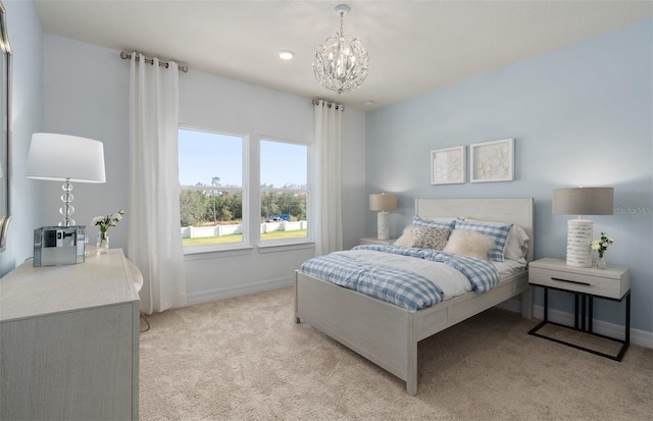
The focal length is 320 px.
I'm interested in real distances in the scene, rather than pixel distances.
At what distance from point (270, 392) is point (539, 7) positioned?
3.35 meters

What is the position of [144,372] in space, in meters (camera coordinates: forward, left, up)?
(2.17, 1.25, -1.11)

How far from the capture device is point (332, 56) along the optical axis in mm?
2252

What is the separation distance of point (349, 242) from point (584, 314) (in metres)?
2.99

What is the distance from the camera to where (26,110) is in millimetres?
2158

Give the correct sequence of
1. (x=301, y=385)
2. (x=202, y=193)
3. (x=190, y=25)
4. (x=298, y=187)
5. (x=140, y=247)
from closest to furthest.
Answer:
1. (x=301, y=385)
2. (x=190, y=25)
3. (x=140, y=247)
4. (x=202, y=193)
5. (x=298, y=187)

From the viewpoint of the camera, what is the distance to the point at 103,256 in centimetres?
204

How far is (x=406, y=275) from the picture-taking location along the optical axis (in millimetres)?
2215

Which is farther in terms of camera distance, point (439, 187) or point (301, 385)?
point (439, 187)

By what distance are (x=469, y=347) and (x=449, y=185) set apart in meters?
2.08

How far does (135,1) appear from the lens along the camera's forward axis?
2377 mm

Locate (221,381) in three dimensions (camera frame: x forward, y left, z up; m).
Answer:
(2.08, 0.69, -1.13)

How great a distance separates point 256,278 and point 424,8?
11.1ft

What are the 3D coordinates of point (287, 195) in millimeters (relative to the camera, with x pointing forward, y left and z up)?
(4504, 560, 218)

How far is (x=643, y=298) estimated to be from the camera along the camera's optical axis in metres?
2.65

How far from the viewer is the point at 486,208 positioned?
3570 mm

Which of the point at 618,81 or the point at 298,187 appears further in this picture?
the point at 298,187

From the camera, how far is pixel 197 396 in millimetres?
1928

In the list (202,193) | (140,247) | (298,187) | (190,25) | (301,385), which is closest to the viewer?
(301,385)

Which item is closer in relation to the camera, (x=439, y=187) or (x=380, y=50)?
(x=380, y=50)

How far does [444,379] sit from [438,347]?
477 millimetres

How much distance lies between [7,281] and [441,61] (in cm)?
374

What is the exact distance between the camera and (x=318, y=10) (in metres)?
2.46
